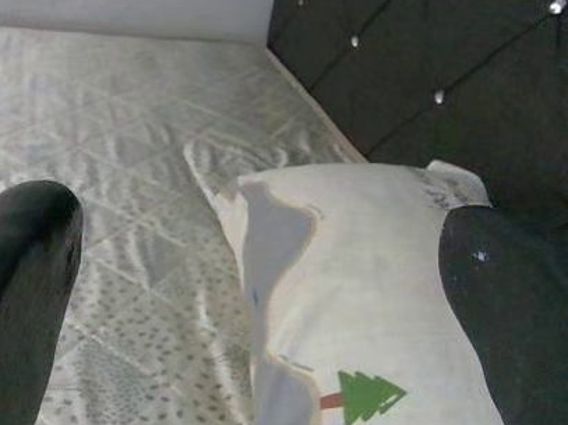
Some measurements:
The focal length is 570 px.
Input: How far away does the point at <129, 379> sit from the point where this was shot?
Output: Along the camera's viewing axis, the point at <129, 379> is 20.8 inches out.
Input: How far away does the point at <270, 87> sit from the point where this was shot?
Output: Along the camera's viewing axis, the point at <270, 87> is 46.3 inches out.
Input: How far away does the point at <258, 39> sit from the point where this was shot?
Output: Along the camera's viewing axis, the point at <258, 39> is 54.6 inches out.
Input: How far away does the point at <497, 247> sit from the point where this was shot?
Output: Along the camera's viewing axis, the point at <497, 247> is 3.6 inches out.
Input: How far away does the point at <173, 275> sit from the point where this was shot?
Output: Along the camera's viewing axis, the point at <173, 275> is 26.0 inches out.
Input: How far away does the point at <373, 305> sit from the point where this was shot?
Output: Along the camera's viewing axis, the point at <373, 305> is 18.5 inches out.
